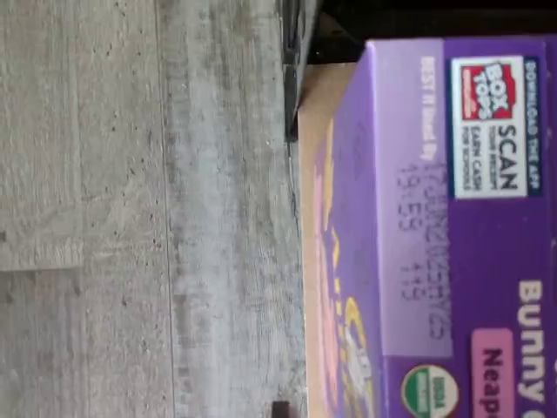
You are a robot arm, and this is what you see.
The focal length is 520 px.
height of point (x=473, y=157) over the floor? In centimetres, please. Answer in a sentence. Its height is 27.6 cm.
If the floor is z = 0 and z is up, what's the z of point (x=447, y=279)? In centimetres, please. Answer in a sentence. It's 27.5 cm up.
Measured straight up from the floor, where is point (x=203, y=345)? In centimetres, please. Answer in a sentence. It's 0.0 cm up.
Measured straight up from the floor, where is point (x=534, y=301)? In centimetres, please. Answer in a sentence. It's 27.6 cm up.
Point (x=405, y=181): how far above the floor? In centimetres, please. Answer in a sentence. Its height is 27.5 cm.
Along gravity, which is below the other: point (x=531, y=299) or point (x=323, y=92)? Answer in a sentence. It's point (x=323, y=92).
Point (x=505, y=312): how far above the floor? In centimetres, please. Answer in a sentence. It's 27.6 cm up.
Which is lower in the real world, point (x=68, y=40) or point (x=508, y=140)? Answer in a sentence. It's point (x=68, y=40).
